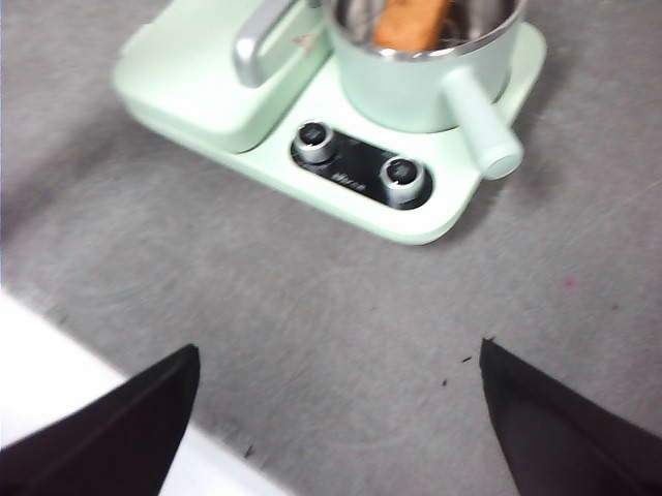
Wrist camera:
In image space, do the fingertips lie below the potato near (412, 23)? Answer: Yes.
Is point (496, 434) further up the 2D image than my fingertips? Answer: No.
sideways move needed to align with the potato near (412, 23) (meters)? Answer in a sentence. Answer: The TCP must translate sideways to align with the potato near (412, 23), by 0.055 m to the right.
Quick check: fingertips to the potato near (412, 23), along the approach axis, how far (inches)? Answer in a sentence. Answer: The approach-axis offset between the TCP and the potato near (412, 23) is 11.4 in.
